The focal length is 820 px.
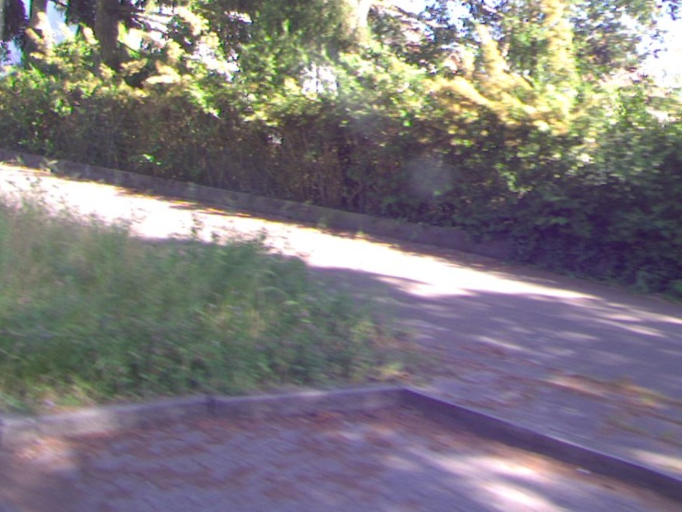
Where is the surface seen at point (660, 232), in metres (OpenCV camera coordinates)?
(3.47, -0.22, 8.50)

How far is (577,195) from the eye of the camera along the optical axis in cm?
918

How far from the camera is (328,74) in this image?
43.6 ft

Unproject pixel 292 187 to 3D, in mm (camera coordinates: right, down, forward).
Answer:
(-695, -1003, 12807)

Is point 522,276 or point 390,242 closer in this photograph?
point 522,276

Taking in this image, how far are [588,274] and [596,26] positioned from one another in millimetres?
6577

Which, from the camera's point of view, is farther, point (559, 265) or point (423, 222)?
point (423, 222)

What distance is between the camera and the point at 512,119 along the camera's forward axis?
9.84 metres

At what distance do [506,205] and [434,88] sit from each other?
167 cm

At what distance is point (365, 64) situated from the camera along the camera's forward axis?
39.0 ft

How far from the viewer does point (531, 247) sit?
380 inches

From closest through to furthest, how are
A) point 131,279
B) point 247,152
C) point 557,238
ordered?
1. point 131,279
2. point 557,238
3. point 247,152

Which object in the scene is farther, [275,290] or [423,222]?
[423,222]

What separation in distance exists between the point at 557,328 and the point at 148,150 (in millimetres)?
10177

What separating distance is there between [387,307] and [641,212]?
334 centimetres

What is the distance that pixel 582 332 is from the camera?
20.9 ft

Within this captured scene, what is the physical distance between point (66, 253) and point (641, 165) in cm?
544

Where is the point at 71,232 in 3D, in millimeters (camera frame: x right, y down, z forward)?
(-1949, -184, 6698)

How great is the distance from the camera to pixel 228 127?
52.0 ft

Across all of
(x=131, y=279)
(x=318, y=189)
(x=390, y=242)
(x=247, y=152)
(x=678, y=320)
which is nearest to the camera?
(x=131, y=279)

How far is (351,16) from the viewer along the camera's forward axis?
45.0ft

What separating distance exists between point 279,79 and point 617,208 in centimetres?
638

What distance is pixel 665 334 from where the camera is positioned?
650 centimetres
